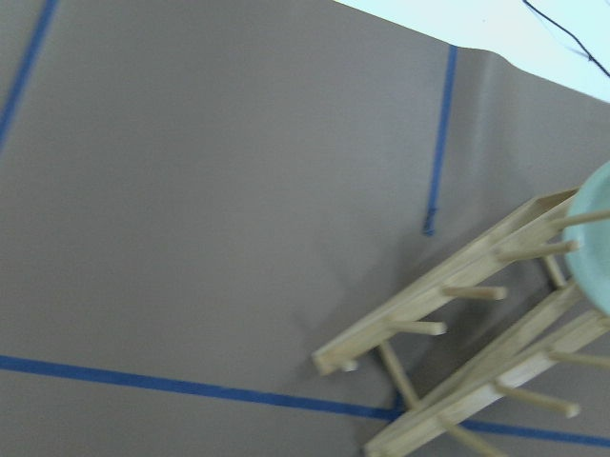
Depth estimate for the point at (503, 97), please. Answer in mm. 508
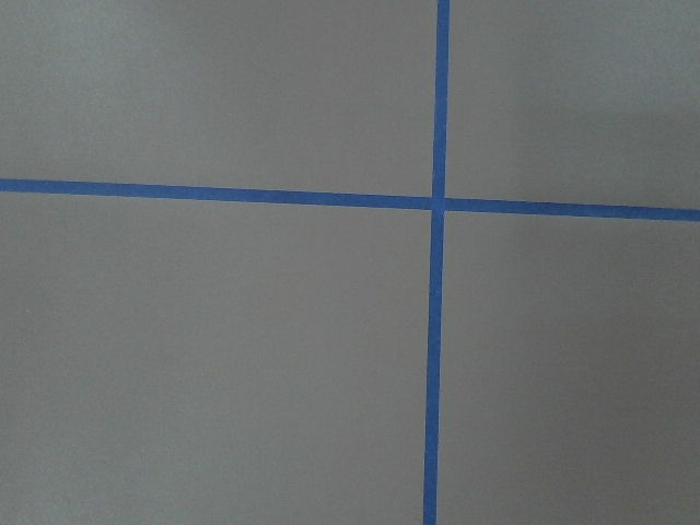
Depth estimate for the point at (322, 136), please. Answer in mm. 392
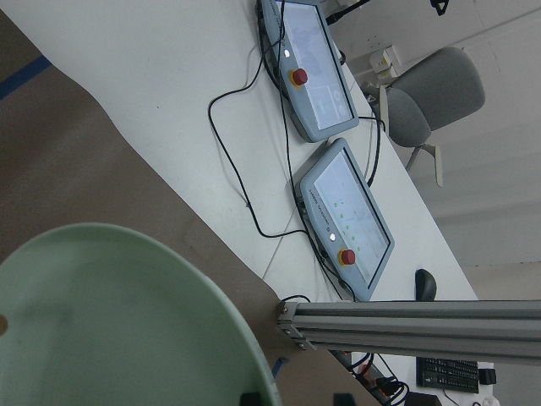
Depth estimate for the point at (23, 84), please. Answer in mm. 317
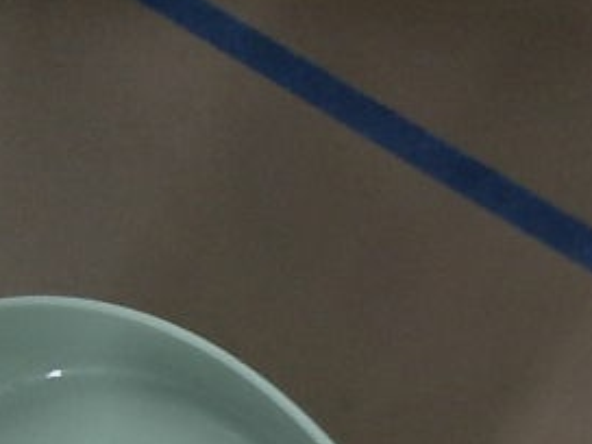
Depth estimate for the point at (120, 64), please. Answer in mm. 286
